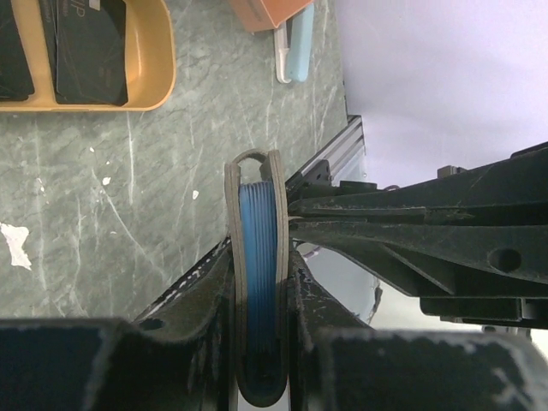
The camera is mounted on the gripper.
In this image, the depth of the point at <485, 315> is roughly 6 in.
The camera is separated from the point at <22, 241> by 11 in.
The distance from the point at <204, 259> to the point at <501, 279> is 14 in.
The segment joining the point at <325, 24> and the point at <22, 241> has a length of 22 in.
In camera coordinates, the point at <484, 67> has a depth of 25 in.
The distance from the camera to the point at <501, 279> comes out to 6 in.
